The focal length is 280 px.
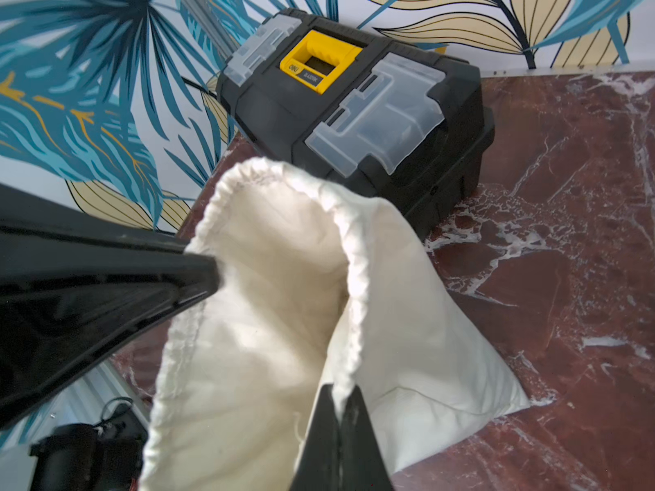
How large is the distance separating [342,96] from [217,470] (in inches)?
12.16

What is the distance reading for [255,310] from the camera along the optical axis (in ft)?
0.395

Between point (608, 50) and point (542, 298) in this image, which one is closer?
point (542, 298)

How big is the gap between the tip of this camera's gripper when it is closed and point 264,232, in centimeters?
6.5

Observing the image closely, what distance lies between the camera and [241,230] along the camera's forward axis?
11.0 cm

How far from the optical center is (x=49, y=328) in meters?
0.100

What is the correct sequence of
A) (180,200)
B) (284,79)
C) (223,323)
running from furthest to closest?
(180,200)
(284,79)
(223,323)

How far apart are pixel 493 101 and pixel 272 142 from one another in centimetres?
35.4

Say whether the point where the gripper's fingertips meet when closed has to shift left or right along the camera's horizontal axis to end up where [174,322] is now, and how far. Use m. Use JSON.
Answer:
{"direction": "left", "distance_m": 0.066}

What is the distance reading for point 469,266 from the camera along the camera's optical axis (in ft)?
1.145

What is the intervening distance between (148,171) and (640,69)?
885 mm

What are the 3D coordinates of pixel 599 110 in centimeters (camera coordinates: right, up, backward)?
(36.2, 16.7, -34.7)

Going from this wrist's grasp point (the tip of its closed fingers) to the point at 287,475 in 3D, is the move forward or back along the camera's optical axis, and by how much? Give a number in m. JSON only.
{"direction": "forward", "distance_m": 0.032}

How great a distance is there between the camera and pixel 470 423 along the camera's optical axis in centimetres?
19.6

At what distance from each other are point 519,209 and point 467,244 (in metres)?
0.077

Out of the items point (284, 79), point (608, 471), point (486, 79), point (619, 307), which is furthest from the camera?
point (486, 79)

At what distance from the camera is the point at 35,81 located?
1.589 feet

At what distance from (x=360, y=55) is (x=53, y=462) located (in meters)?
0.578

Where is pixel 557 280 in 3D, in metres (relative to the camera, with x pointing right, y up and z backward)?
(0.261, -0.037, -0.302)

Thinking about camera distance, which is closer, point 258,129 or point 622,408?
point 622,408

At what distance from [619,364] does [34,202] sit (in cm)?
42.6

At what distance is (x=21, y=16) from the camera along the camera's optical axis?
457 millimetres

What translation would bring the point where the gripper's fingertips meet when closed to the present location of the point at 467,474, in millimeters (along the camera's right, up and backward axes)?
(139, -168, -182)

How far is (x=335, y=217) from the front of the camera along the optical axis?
84mm

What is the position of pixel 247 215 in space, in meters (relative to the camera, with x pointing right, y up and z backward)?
(-0.031, 0.011, -0.108)

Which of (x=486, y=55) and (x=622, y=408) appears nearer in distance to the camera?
(x=622, y=408)

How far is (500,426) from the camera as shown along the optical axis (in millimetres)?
279
